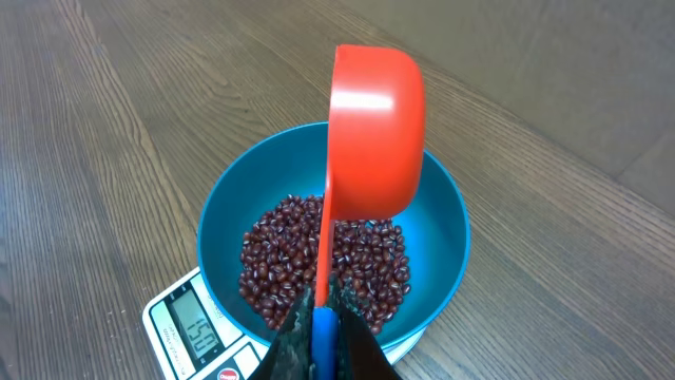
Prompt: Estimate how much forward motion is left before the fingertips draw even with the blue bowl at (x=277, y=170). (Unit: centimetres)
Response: roughly 18.3 cm

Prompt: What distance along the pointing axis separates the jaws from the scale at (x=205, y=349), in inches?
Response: roughly 4.2 in

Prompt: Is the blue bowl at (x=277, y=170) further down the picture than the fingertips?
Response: no

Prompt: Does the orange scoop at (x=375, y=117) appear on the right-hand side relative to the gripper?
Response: yes

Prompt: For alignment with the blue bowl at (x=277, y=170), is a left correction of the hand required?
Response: yes

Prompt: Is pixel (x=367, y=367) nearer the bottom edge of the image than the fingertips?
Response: yes

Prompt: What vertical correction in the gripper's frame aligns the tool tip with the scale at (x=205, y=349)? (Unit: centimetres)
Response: 14.1 cm down

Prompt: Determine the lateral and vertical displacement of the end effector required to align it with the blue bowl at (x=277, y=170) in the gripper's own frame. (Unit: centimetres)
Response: 4.7 cm to the left, 3.0 cm down

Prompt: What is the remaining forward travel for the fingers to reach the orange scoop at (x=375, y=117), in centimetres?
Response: roughly 2.7 cm

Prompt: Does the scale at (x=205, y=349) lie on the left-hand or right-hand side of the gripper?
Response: left

